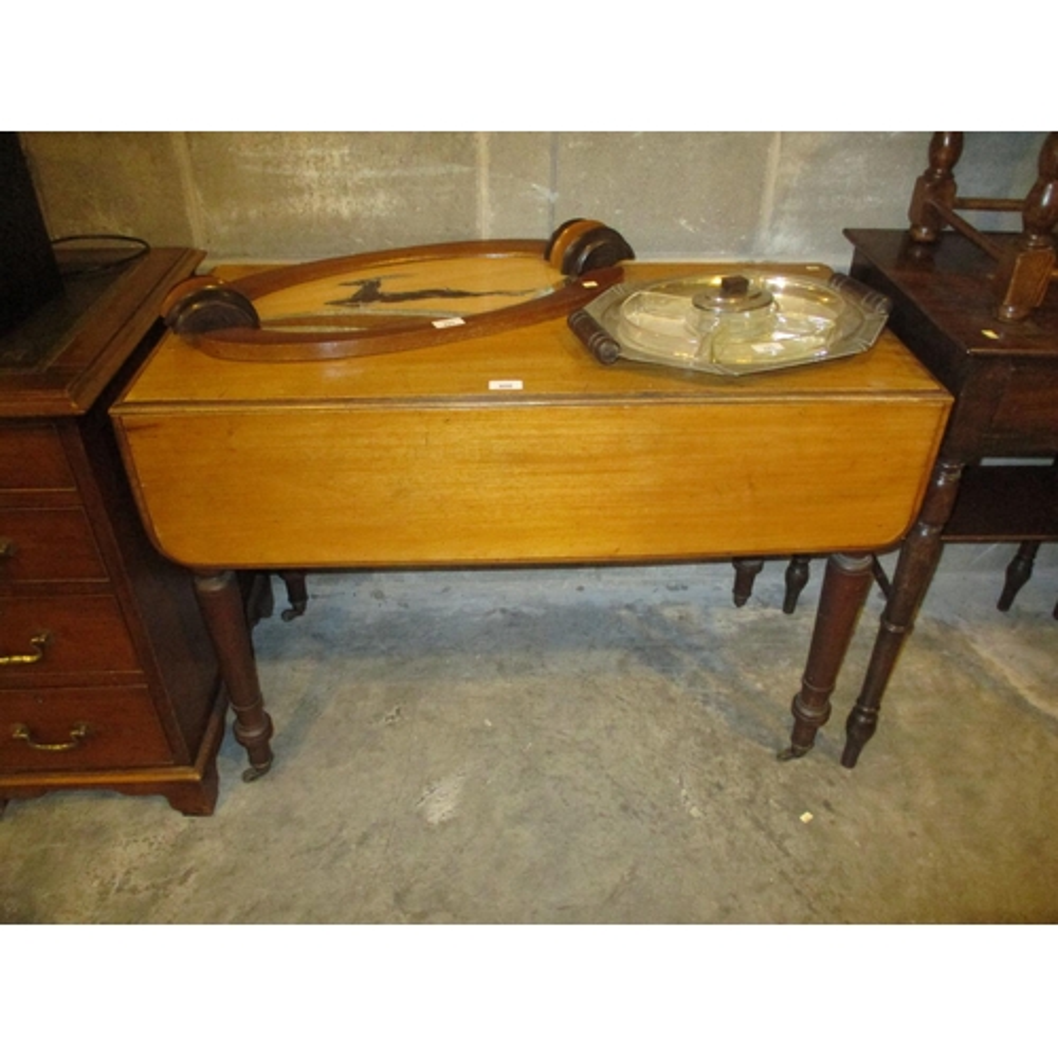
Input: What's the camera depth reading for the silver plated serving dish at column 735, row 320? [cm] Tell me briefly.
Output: About 147 centimeters.
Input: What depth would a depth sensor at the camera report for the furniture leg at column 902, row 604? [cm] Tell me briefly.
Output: Looks like 160 centimeters.
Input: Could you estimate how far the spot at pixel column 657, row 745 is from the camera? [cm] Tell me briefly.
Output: 179 centimeters from the camera.
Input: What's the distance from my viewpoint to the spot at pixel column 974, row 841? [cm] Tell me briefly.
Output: About 165 centimeters from the camera.
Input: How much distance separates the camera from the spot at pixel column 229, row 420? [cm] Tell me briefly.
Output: 136 centimeters from the camera.
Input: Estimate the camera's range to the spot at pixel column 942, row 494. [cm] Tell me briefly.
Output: 148 centimeters or so.
